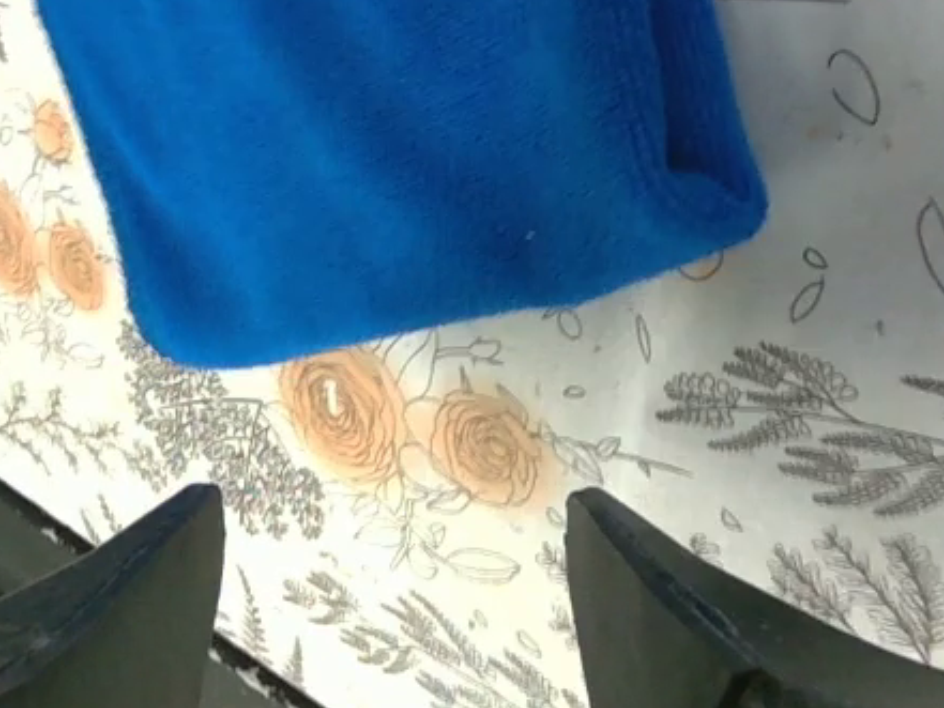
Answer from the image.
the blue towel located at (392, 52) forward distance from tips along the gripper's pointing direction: 64 mm
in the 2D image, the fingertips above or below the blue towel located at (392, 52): below
